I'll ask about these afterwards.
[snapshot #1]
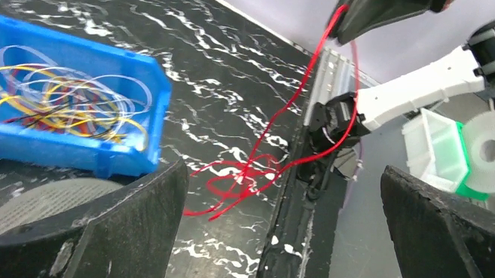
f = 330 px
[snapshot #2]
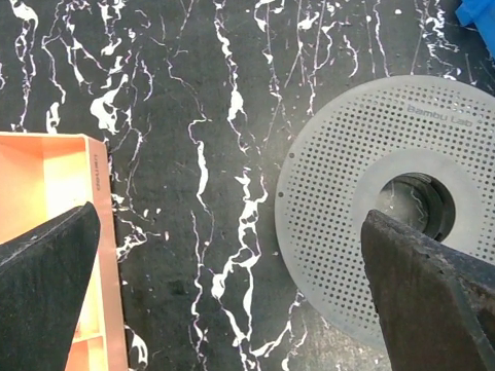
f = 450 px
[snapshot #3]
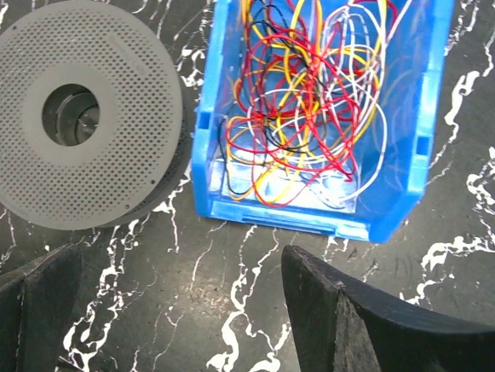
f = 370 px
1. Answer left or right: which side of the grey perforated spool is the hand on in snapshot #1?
Right
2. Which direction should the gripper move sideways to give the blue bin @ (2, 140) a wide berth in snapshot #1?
Right
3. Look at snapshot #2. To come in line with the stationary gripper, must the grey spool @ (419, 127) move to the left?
Yes
